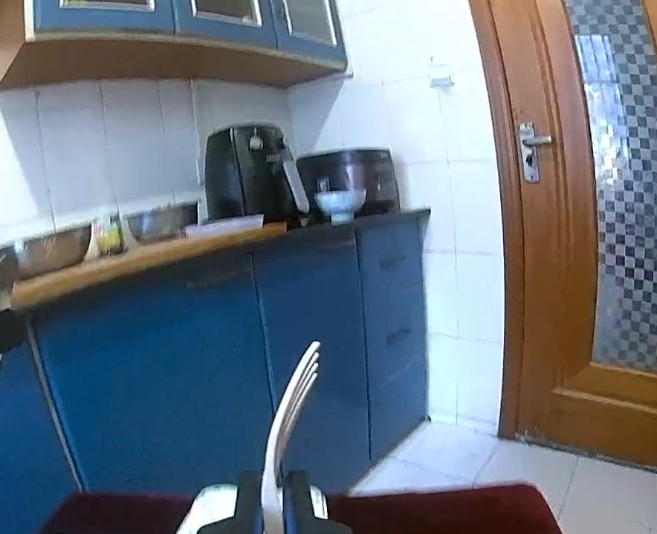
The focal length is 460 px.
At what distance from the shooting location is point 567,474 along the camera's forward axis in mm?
1212

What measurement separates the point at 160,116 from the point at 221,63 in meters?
0.25

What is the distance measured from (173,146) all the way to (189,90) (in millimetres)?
221

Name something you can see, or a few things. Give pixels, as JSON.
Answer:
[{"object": "white plastic fork", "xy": [293, 404]}]

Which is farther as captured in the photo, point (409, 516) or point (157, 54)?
point (157, 54)

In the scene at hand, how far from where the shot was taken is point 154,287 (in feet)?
2.45

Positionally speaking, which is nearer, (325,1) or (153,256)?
(153,256)

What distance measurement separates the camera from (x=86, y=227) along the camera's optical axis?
0.79 m

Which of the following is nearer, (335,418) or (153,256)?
(153,256)

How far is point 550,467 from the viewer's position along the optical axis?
1.27 m

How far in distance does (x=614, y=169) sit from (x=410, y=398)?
1033mm

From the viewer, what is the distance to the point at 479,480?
126.8cm

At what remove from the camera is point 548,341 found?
1.34 metres

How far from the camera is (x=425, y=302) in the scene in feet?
5.24

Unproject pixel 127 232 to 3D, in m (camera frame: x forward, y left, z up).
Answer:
(1.149, 0.533, 0.111)

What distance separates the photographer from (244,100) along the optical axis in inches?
62.67

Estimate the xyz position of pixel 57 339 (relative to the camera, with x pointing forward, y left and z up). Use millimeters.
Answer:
(601, 410, -95)

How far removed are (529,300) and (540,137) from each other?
1.665ft
